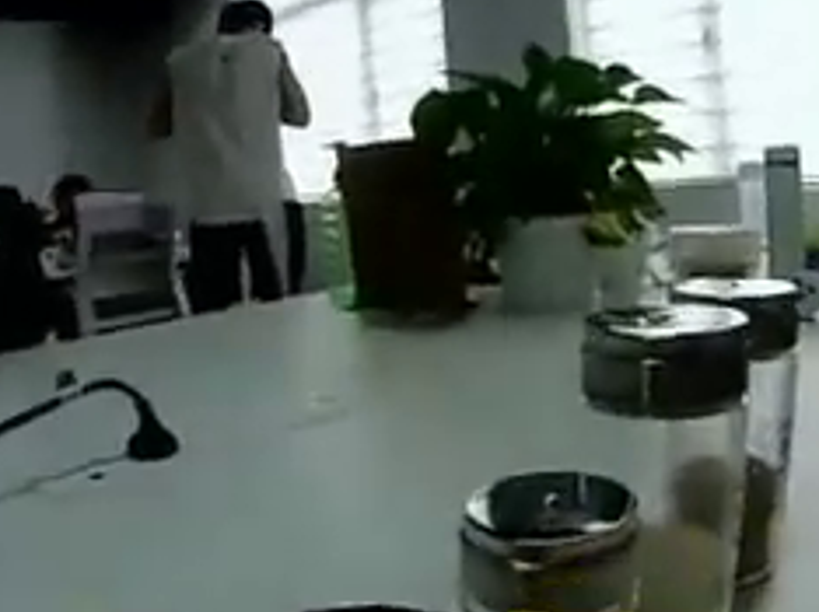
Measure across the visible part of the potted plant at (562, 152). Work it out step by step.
Real size ≈ 30.6 cm
Edges: (521, 74), (624, 269)
Apparent size = √((624 − 521)² + (269 − 74)²) = 221 px
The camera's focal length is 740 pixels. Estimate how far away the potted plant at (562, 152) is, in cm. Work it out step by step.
Distance = focal length × real size / apparent size = 740 × 30.6 / 221 = 102.5 cm
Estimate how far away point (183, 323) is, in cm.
115.1
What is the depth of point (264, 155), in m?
2.712
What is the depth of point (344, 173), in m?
1.128
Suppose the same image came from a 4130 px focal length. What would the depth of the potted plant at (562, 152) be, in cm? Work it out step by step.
Distance = focal length × real size / apparent size = 4130 × 30.6 / 221 = 571.8 cm
